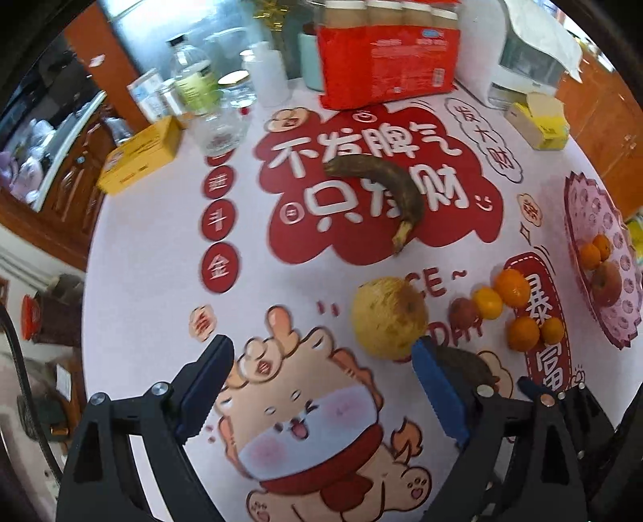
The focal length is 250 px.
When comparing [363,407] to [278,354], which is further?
[278,354]

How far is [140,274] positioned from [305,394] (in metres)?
0.275

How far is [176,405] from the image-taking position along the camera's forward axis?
6.5cm

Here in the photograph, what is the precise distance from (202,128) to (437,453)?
0.523 metres

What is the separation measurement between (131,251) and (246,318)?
23.5 cm

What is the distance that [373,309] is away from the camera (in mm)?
188

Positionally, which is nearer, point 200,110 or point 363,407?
point 363,407

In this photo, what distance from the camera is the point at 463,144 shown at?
0.304 meters

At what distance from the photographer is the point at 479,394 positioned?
0.064 metres

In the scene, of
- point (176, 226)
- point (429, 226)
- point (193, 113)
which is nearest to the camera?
point (429, 226)

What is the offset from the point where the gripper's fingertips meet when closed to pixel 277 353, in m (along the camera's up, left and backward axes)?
(-0.046, 0.042, -0.106)

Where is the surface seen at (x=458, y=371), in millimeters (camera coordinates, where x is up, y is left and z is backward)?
(-38, -54, -80)

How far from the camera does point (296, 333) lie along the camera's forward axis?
24.2 centimetres

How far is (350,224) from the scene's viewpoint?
27.4 cm

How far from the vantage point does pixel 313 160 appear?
31.2 centimetres

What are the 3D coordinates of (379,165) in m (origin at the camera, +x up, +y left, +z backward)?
(0.125, -0.070, -0.263)

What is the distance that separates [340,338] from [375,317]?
0.063m

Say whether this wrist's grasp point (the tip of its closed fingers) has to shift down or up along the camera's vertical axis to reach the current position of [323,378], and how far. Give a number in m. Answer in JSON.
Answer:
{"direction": "down", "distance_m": 0.068}

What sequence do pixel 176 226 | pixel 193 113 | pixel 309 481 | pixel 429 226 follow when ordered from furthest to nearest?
1. pixel 193 113
2. pixel 176 226
3. pixel 429 226
4. pixel 309 481

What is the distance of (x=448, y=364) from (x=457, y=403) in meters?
0.021

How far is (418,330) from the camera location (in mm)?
180

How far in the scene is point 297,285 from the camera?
0.844 ft

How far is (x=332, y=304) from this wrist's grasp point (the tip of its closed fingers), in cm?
11.8

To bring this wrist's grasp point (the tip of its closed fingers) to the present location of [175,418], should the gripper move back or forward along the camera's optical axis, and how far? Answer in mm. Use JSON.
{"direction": "back", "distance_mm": 68}

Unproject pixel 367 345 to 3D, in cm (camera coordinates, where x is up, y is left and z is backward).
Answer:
(-6.0, -3.9, -19.4)

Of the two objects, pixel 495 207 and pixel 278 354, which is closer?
pixel 278 354
